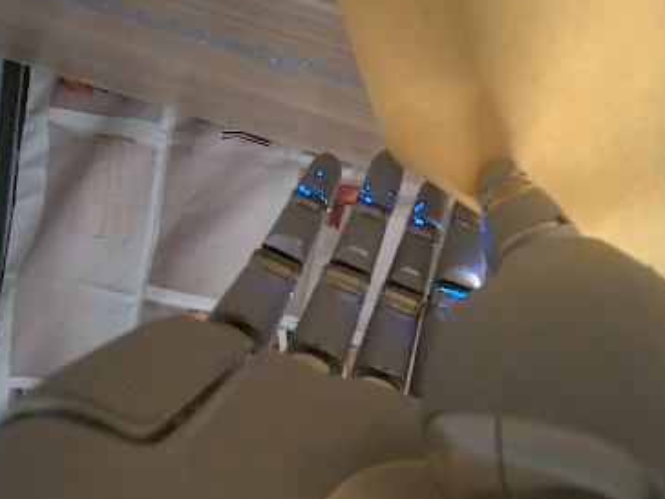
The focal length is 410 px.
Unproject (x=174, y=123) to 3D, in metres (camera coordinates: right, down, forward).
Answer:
(-0.199, -0.149, 0.581)

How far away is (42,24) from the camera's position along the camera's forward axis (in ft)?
1.282

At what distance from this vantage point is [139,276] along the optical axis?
1.923ft

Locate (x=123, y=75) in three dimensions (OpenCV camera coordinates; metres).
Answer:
(-0.212, -0.165, 0.479)

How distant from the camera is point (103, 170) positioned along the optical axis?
1.946ft

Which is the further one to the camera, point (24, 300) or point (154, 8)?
point (24, 300)

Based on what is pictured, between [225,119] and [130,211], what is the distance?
18.0 cm

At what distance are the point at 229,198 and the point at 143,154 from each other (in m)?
0.125

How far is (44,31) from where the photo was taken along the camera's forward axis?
41.1 cm

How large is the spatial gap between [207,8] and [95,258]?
1.446ft

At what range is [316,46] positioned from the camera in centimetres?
25.2

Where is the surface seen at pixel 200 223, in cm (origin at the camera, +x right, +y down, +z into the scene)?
(-16.8, -2.8, 57.1)

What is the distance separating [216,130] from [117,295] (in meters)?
0.243

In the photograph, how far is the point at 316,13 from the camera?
216mm

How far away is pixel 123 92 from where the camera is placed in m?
0.554

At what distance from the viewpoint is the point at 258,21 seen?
0.809 feet

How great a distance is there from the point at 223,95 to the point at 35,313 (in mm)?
411

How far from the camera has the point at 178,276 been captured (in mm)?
574

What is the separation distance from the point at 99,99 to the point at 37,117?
0.287ft

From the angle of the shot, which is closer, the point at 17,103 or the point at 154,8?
the point at 154,8

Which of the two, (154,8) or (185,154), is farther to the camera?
(185,154)
